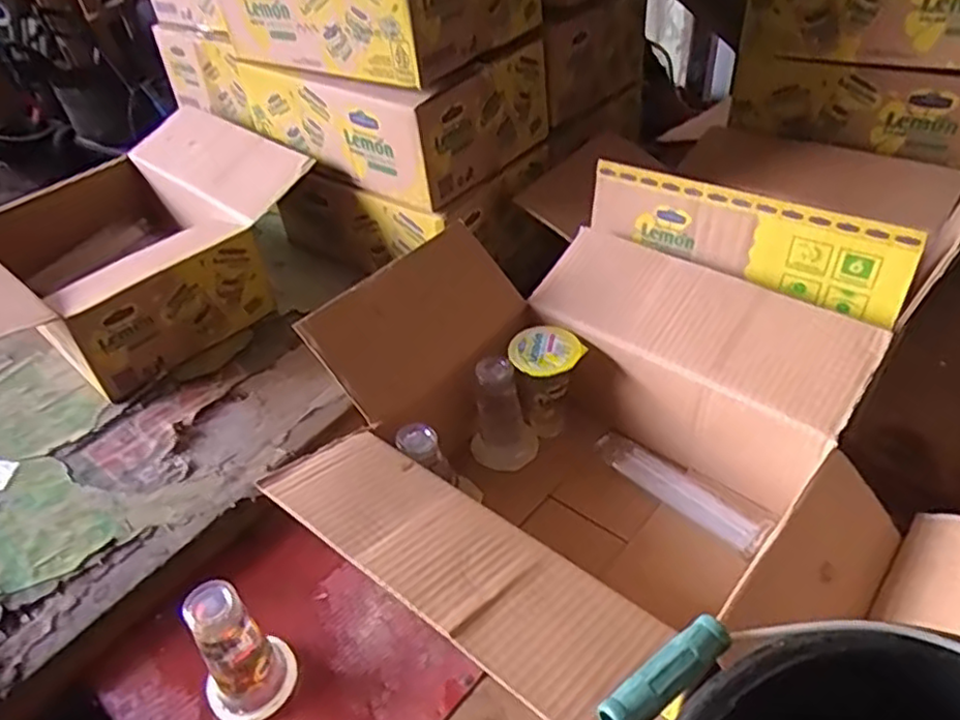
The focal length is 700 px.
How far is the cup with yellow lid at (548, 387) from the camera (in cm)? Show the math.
Opposite edges: (547, 324), (547, 439)
Real size ≈ 12.3 cm
Size in the image = 439 − 324 = 115 px
Distance = focal length × real size / size in the image = 700 × 12.3 / 115 = 74.9 cm
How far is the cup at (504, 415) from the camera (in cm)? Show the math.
Opposite edges: (502, 356), (501, 472)
Real size ≈ 12.1 cm
Size in the image = √((502 − 501)² + (472 − 356)²) = 116 px
Distance = focal length × real size / size in the image = 700 × 12.1 / 116 = 73.0 cm
